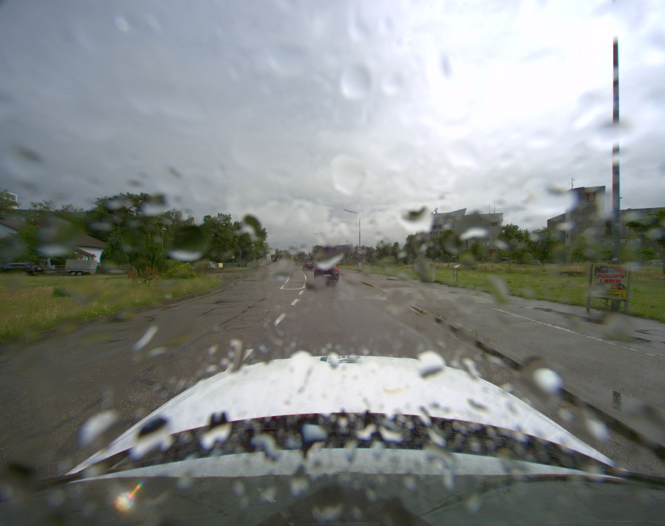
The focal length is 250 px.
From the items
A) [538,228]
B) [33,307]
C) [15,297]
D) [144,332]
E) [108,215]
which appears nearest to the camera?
[144,332]

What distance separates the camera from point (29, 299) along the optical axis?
27.0ft

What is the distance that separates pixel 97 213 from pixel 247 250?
135 ft

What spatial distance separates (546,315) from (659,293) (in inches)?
308

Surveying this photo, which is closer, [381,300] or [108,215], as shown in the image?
[381,300]

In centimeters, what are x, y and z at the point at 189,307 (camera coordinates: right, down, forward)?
(-529, 164, 891)

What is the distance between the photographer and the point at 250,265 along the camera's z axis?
5492 cm

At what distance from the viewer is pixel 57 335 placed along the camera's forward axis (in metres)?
5.78

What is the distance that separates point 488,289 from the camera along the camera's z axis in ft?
35.8

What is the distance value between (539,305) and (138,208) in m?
84.2

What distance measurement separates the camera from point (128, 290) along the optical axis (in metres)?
10.9

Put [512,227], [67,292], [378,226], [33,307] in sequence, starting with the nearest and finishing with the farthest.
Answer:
[33,307], [67,292], [512,227], [378,226]

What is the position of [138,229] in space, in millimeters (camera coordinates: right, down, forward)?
(-52208, -8329, 65406)

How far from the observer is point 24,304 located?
714cm

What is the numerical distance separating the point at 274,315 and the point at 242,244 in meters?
45.9

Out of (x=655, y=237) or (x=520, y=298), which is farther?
(x=655, y=237)

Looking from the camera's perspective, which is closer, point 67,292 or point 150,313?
point 150,313

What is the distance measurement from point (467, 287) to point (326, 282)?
8.44m

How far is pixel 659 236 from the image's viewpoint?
16.0 m

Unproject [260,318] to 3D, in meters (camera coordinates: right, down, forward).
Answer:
(-2.10, 1.53, 6.84)

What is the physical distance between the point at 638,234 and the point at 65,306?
30.6 metres

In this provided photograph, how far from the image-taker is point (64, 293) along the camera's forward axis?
9.29 meters

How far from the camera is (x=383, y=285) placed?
14.2 metres
